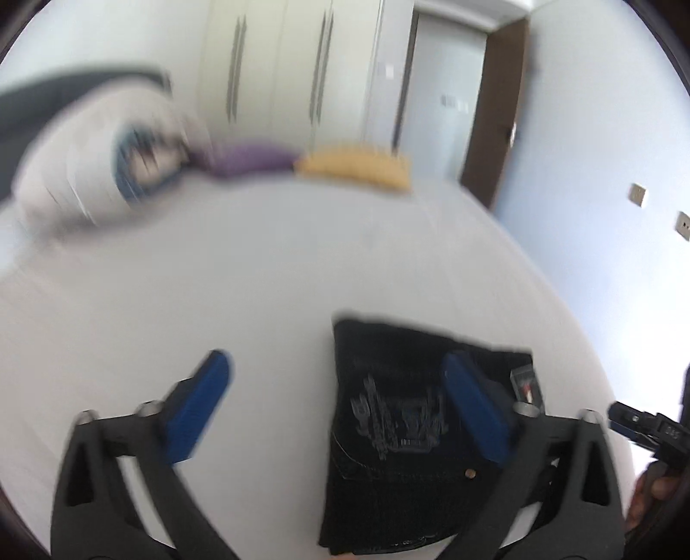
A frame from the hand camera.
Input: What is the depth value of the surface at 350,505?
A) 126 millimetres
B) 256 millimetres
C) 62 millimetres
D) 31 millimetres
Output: A
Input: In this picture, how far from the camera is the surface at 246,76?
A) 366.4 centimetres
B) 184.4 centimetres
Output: B
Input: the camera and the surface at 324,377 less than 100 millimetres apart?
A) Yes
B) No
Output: B
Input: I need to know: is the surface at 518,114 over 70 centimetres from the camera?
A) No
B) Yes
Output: B
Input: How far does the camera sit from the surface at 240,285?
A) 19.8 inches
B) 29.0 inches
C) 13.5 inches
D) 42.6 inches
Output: C
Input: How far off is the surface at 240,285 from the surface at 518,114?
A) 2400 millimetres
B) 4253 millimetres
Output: A
